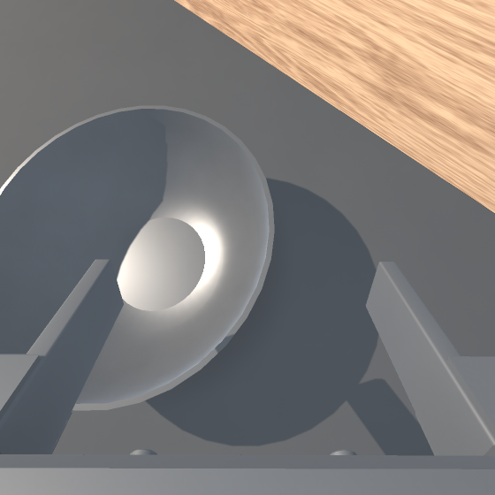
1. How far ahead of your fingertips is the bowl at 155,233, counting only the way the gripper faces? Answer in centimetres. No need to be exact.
12 cm
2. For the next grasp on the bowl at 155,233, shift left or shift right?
left
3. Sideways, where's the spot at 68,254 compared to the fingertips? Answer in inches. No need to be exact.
left by 5 in
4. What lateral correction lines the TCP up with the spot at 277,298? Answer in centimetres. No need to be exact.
right by 2 cm
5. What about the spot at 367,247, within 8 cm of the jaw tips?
no
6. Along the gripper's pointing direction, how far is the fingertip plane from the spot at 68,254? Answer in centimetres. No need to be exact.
10 cm
